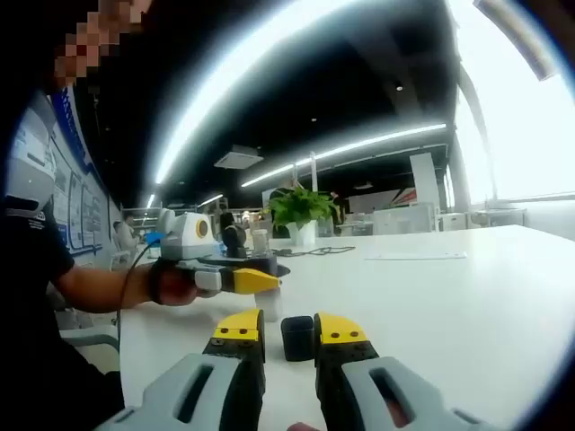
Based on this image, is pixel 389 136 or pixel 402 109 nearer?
pixel 402 109

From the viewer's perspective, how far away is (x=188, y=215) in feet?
0.766

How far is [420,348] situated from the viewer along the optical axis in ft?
0.378

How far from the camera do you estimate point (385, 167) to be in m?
5.457

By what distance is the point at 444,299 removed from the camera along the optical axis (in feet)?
0.617

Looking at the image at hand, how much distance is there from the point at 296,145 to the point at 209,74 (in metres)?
2.682

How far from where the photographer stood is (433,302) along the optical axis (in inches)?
7.58

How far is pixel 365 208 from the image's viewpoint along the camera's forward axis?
584.3 cm

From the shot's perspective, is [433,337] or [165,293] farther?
[165,293]

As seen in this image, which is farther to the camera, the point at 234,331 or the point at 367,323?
the point at 367,323

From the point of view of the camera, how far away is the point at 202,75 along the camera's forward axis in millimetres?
1633

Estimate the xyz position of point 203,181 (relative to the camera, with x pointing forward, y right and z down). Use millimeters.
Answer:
(5092, -2758, -1155)

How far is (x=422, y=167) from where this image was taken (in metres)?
4.488

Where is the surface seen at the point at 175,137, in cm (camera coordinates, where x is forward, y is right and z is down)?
(268.4, -217.8, -149.7)

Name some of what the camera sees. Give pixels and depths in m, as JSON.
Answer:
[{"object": "small black cap", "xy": [296, 338], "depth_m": 0.139}, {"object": "potted plant", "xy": [301, 210], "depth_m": 0.968}]

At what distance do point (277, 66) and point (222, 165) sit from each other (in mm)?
2988

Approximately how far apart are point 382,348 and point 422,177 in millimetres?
5802

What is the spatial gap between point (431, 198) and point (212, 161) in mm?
5915
